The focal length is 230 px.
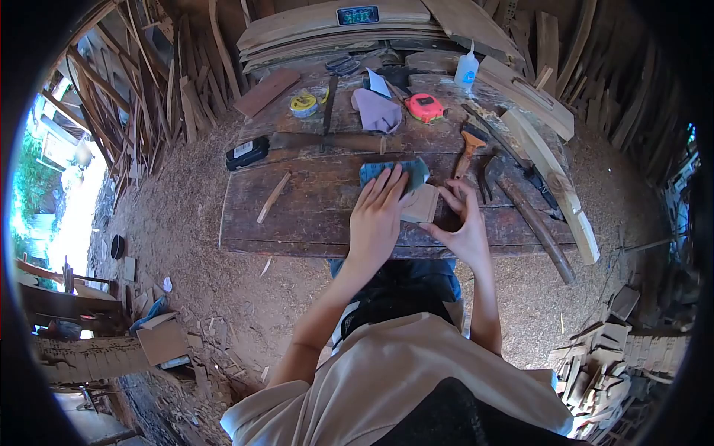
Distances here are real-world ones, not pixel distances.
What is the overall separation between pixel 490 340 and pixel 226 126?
6.823ft

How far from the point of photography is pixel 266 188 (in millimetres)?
413

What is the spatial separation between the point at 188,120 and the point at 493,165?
87.90 inches

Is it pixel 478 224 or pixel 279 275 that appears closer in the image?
pixel 478 224

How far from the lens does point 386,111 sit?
0.41 metres

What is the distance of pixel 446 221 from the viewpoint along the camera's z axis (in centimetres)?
37.9

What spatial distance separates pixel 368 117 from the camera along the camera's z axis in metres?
0.41

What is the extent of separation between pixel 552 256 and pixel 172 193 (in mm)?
2300

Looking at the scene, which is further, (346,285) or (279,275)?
(279,275)

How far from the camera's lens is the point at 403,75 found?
1.666 ft

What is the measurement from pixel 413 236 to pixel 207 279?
57.53 inches

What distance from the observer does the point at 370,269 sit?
0.33 metres

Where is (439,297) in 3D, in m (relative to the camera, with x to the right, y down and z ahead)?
(0.206, 0.185, 0.547)

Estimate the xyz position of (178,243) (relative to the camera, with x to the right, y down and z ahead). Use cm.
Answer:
(-138.5, 12.9, 132.2)

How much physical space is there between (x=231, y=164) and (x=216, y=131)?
1.58 metres

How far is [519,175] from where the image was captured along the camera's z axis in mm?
384

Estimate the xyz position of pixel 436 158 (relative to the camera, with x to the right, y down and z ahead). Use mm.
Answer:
(144, -130, 404)

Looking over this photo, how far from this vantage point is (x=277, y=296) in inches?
48.16

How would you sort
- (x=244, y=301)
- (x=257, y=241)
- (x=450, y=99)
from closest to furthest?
1. (x=257, y=241)
2. (x=450, y=99)
3. (x=244, y=301)

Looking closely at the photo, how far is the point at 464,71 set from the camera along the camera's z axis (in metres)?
0.40

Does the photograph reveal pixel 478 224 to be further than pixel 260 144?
No

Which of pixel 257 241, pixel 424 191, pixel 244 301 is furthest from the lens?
pixel 244 301

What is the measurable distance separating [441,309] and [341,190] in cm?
37.3
